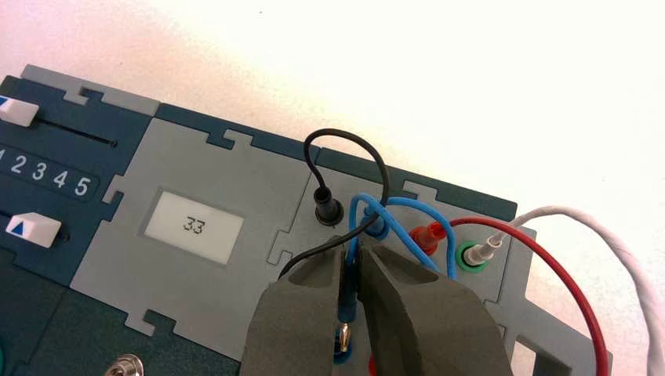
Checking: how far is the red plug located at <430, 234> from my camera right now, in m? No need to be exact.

0.15 m

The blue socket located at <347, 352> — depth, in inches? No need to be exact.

6 in

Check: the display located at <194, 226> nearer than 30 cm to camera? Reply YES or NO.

YES

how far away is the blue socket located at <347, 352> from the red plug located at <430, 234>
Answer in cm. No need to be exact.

6 cm

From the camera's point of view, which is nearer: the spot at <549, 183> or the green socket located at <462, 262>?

The green socket located at <462, 262>

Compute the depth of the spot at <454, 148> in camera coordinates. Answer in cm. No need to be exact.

26 cm

